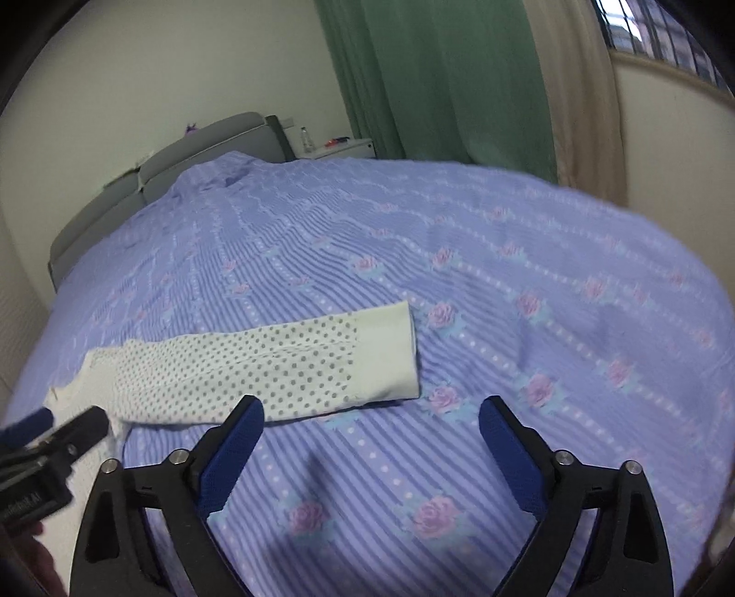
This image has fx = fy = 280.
lens-to-pixel column 296, row 426 distance (inches) = 6.4
pixel column 296, row 426 to pixel column 263, row 256 dist (inches) = 9.1
pixel column 285, row 331 z-depth (inches) = 8.7
